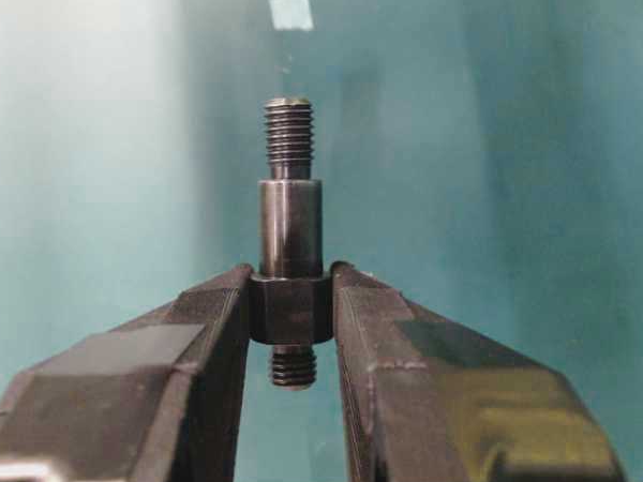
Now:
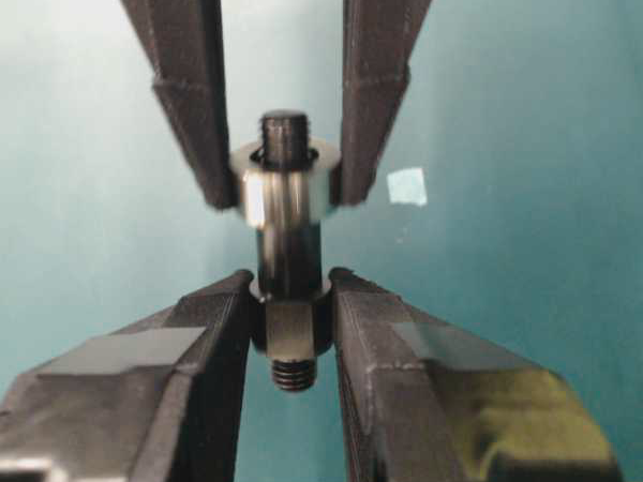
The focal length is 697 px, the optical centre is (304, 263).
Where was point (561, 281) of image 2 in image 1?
[453, 103]
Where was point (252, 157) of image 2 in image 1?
moved
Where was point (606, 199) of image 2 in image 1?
[499, 13]
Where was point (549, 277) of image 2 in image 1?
[442, 100]
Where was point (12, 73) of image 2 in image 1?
out of view
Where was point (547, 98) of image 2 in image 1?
out of view
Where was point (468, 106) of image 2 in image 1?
out of view
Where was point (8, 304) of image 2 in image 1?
out of view
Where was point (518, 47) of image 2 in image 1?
out of view
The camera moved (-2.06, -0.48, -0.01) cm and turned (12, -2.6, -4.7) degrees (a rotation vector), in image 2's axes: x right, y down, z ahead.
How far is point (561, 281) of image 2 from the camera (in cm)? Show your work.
Match in image 1: (453, 103)
Lens distortion: small
Corrected for the turn = (453, 103) rotated by (-12, 2.6, 4.7) degrees = (489, 264)
Disparity in x = 489 - 561 = -72 px
Pixels from centre = 489 - 304 = 185 px
Depth = (focal length * move right - pixels from centre * move ahead) / disparity = (697 * (-2.06) - 185 * (-0.01)) / (-72) = (-1435.82 - (-1.85)) / (-72) = -1433.97 / (-72) = 19.9 cm
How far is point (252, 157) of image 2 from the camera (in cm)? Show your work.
Match in image 1: it moved, so can't triangulate
Depth by eye ≈ 14.0 cm
